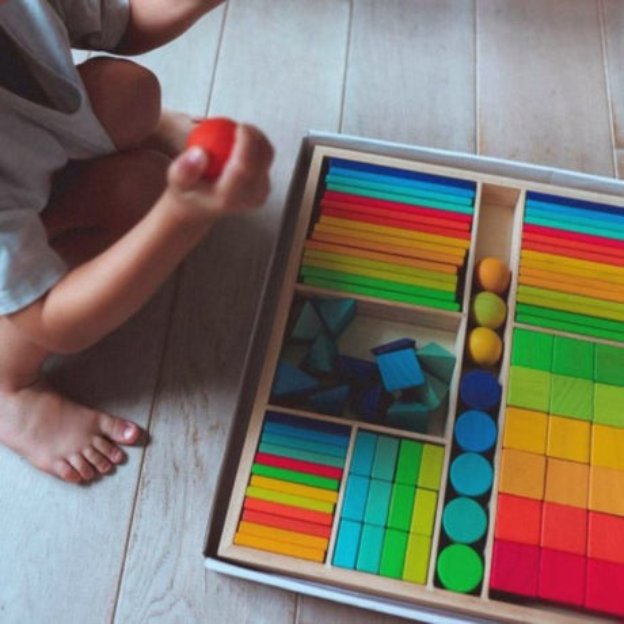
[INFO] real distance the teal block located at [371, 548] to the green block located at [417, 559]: 3.8 centimetres
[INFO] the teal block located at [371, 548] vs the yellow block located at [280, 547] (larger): the yellow block
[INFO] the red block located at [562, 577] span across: 4.0 centimetres
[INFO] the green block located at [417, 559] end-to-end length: 3.8 centimetres
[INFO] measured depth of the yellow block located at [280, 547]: 93.1 centimetres
